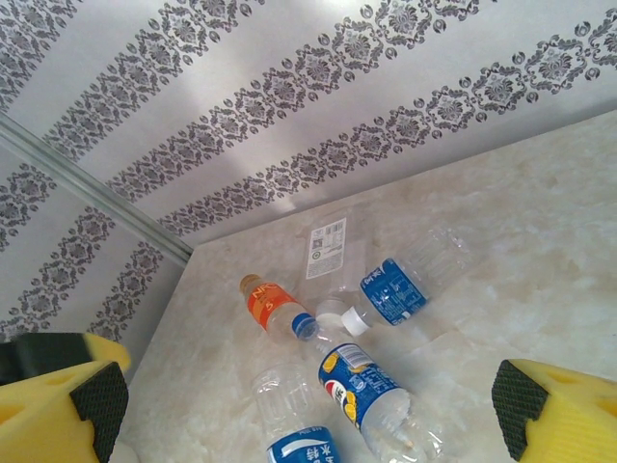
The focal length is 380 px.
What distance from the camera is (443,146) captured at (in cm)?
53.4

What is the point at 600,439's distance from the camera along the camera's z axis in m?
0.062

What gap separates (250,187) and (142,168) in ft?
0.721

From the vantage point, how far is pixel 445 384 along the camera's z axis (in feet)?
1.186

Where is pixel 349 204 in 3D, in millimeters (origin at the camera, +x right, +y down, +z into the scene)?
(67, -50, 625)

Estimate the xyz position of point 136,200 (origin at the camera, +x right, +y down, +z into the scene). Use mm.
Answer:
(-377, -78, 827)

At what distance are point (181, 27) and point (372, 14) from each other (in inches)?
9.58

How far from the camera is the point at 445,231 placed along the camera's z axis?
46.7cm

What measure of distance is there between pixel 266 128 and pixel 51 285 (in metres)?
0.516

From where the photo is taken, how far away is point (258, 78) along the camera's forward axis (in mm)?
517

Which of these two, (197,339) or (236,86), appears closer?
(236,86)

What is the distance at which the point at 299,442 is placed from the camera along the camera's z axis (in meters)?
0.356

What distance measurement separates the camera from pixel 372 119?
528mm

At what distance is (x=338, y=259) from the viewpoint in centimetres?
48.1

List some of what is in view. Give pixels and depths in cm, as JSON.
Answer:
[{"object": "bottles", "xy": [362, 387], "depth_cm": 34.7}]

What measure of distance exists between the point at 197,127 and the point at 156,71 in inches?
3.98

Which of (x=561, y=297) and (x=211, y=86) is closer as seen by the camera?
(x=561, y=297)

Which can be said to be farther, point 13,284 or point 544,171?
point 13,284
